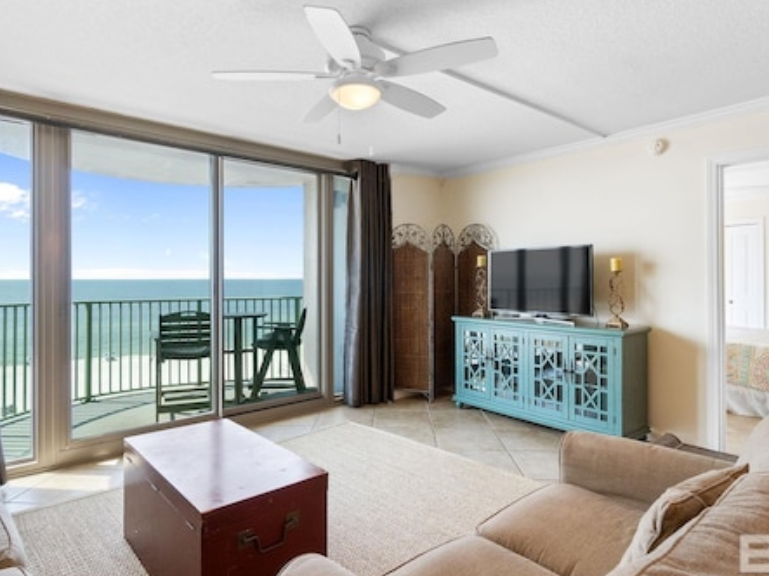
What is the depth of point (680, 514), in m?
0.993
